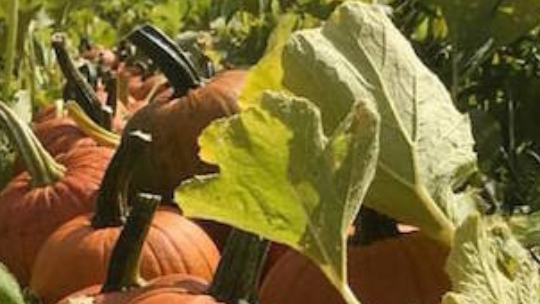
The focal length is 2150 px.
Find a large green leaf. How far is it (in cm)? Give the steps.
Pixel: (399, 106)
Edges: (326, 22), (455, 219)
Size in the image = sqrt((455 - 326)^2 + (219 - 22)^2) = 235 px
Actual size: about 15.4 cm
Distance = focal length * actual size / size in the image = 2150 * 15.4 / 235 = 140.9 cm
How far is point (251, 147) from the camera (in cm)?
119.5
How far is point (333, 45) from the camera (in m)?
1.384
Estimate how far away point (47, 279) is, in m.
1.865
